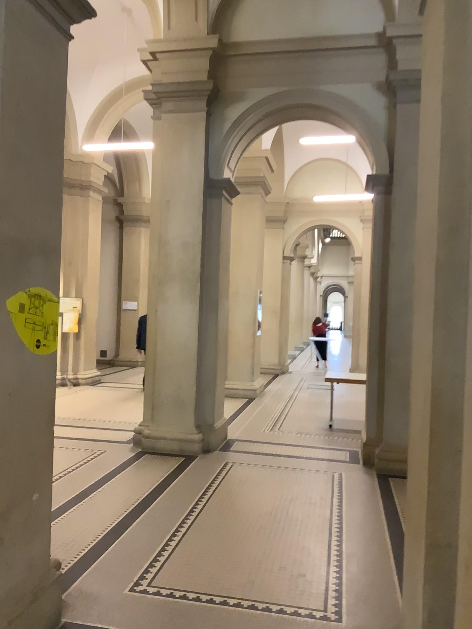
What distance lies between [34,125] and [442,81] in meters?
1.75

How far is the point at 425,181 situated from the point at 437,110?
0.25 m

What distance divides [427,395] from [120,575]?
7.72 feet

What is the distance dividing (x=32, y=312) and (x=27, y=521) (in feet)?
3.23

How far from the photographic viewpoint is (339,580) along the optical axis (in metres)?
3.27

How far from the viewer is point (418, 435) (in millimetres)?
1894

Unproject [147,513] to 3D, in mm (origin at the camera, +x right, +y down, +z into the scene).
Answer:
(-697, 1640, 4176)

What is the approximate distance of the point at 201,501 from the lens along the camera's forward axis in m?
4.46

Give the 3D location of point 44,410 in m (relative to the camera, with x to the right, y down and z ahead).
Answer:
(-0.93, 0.50, 2.55)

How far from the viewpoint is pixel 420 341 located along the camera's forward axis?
1.88m

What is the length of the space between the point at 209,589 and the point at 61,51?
3050 mm

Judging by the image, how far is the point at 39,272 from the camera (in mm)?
2438

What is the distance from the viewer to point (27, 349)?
2.39 meters

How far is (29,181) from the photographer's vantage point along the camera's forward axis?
238 cm

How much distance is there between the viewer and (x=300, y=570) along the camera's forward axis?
3363 mm

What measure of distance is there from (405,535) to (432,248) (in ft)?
3.84

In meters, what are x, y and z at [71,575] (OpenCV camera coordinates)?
(-1.00, 1.63, 3.20)

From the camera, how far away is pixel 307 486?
194 inches
